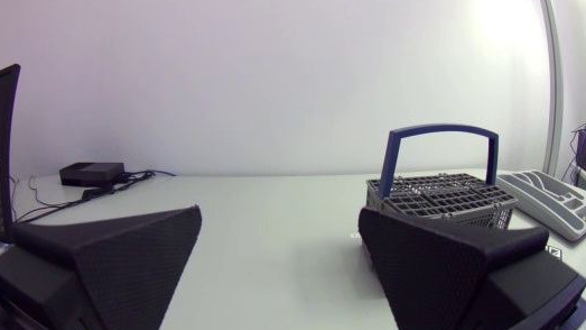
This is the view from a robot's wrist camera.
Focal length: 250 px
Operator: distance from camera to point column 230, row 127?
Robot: 766mm.
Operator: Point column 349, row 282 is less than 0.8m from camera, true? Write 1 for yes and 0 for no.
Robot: 1
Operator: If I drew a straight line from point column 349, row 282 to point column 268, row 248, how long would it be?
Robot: 151mm.
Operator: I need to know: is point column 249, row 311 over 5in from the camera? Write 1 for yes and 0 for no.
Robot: 1
